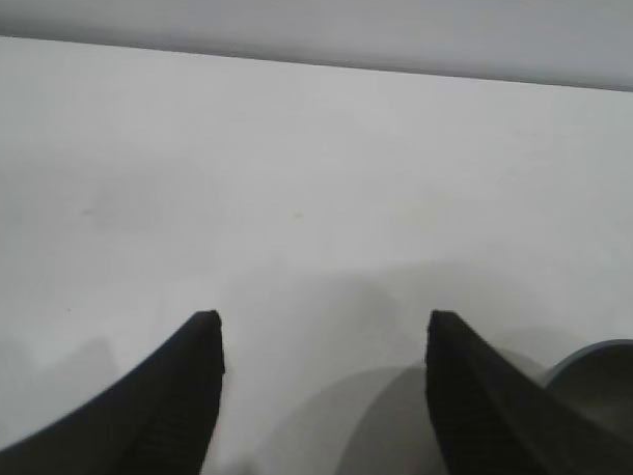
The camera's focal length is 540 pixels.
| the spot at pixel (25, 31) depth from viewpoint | 27.3 centimeters. |
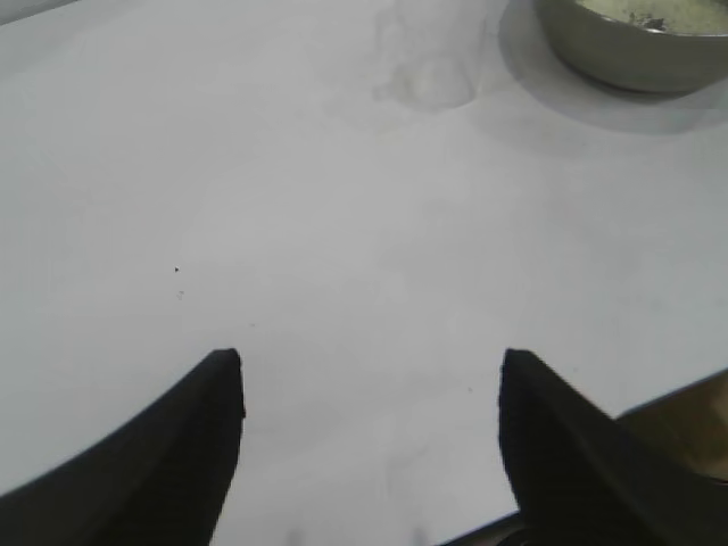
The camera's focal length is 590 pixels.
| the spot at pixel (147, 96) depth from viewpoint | 50.0 centimeters. |
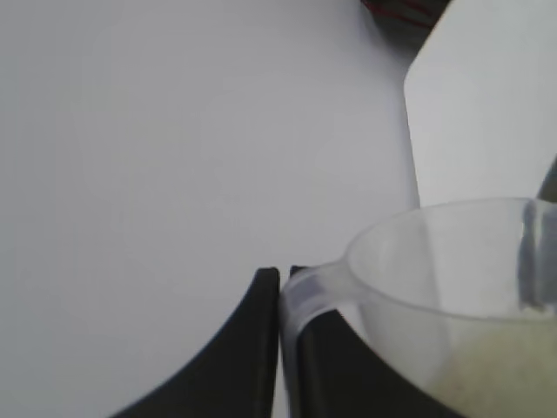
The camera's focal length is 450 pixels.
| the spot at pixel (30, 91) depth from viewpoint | 51.5 centimeters. |
